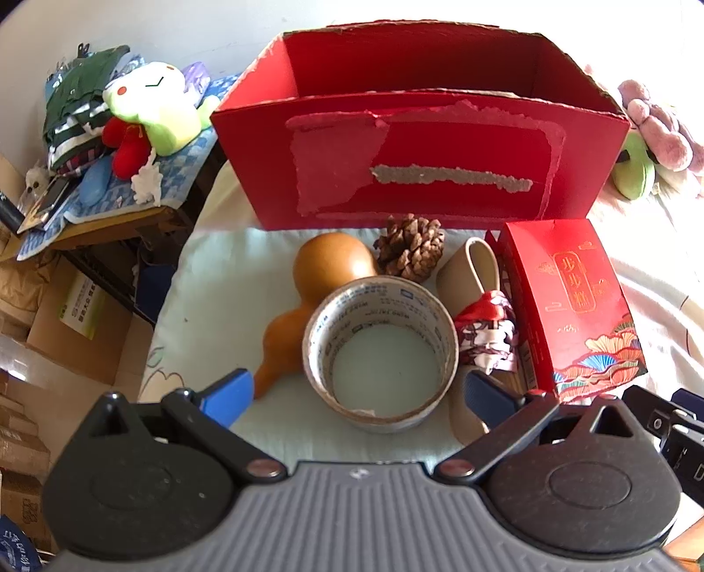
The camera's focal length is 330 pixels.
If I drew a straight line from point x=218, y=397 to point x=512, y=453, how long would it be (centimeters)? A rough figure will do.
10 centimeters
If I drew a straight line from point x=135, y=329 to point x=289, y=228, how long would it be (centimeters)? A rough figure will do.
133 centimeters
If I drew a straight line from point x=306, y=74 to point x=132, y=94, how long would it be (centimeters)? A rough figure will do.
28 centimeters
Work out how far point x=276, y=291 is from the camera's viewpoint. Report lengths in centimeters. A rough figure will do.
26 centimeters
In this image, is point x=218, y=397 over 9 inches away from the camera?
Nope
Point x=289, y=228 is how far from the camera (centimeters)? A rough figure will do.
29 centimeters
